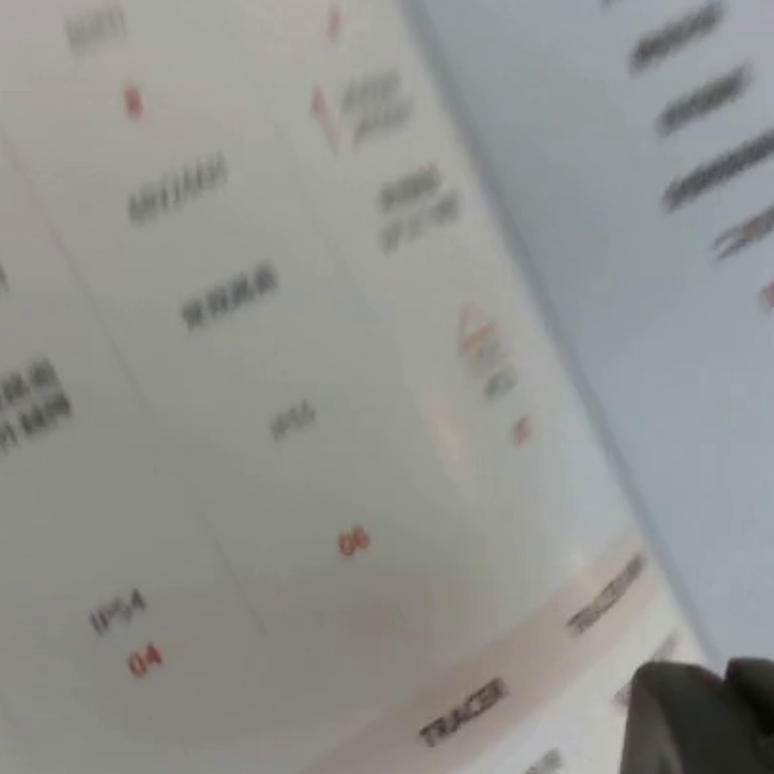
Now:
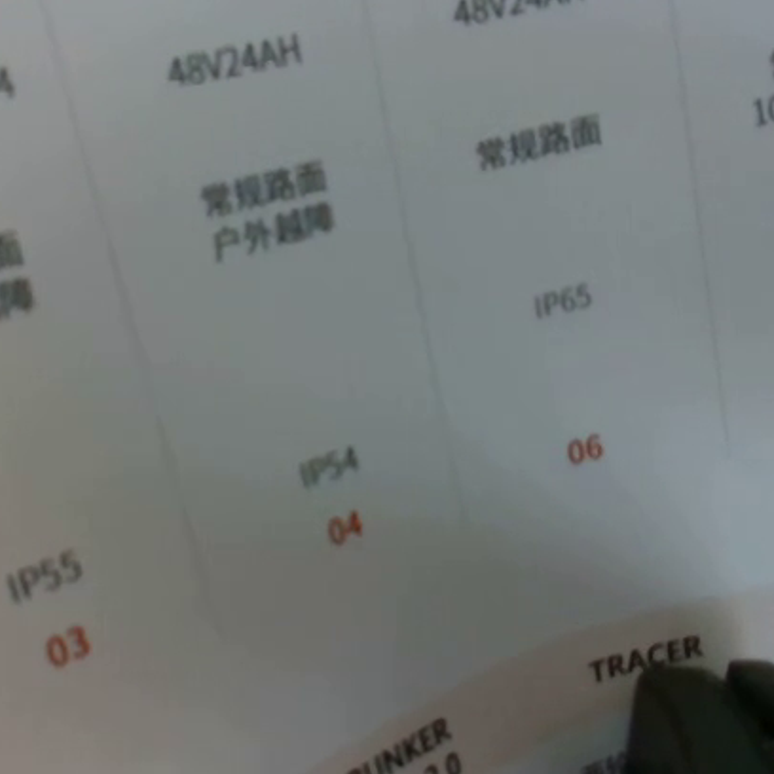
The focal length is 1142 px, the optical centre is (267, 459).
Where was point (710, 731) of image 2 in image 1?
on the gripper
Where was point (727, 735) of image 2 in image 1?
on the gripper
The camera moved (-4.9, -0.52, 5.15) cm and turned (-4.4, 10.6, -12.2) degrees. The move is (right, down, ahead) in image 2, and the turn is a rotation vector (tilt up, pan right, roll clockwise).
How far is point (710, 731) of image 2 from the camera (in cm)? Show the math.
In image 1: it moves with the camera, so can't triangulate
Estimated depth ≈ 9.6 cm
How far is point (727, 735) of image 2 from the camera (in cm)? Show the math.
In image 1: it moves with the camera, so can't triangulate
Estimated depth ≈ 9.5 cm
